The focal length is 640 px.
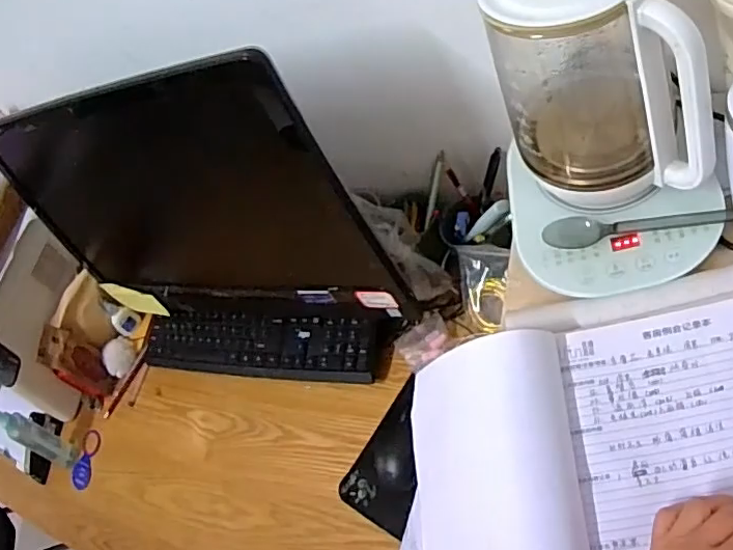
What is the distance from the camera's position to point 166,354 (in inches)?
38.39

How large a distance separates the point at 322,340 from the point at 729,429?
1.783 ft

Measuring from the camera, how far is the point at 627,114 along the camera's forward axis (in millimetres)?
477

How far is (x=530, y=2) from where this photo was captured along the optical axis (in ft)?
1.286

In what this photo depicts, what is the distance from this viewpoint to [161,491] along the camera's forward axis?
0.861 m

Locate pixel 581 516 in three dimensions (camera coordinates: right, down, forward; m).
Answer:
(0.133, 0.170, 0.399)

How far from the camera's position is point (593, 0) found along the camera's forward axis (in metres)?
0.369

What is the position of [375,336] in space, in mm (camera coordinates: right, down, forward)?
(9, 76, 805)

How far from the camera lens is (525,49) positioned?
1.366 ft

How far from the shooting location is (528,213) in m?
0.544

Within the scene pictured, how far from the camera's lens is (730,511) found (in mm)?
335

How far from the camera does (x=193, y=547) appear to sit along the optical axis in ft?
2.579

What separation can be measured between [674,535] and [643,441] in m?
0.078

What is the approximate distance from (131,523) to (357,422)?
395 mm

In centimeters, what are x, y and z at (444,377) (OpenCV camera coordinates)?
(5.9, 8.2, 50.5)
